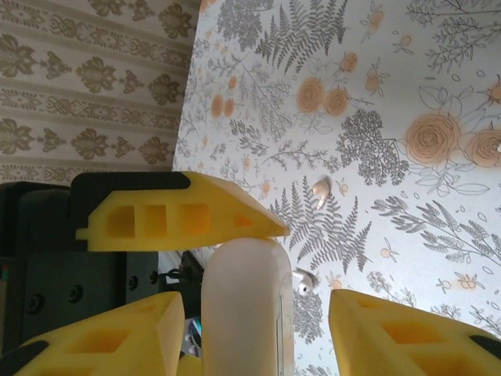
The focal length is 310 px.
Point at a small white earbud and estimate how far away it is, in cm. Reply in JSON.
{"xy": [307, 286], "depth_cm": 34.6}
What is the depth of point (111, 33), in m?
0.59
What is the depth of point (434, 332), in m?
0.07
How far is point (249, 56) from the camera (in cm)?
44.7
